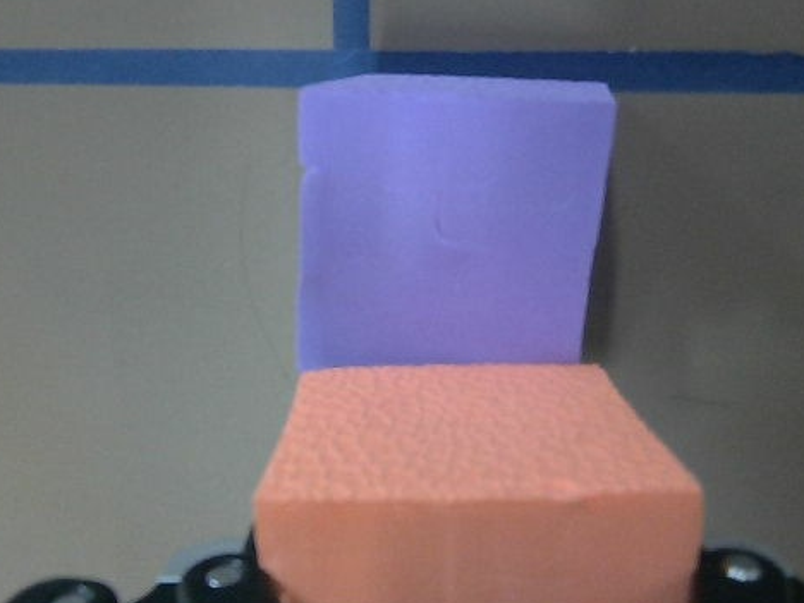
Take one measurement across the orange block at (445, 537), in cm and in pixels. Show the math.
Actual span ~ 5.9 cm
Endpoints: (256, 537), (701, 537)
Span in the image = 701 - 256 = 445 px
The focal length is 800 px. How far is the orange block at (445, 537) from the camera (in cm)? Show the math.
Distance from the camera = focal length * actual span / span in the image = 800 * 5.9 / 445 = 10.6 cm
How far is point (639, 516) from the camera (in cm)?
10.6
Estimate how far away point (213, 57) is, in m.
0.22
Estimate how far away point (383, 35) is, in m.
0.21
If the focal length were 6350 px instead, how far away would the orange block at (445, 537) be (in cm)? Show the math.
Distance from the camera = focal length * actual span / span in the image = 6350 * 5.9 / 445 = 84.2 cm
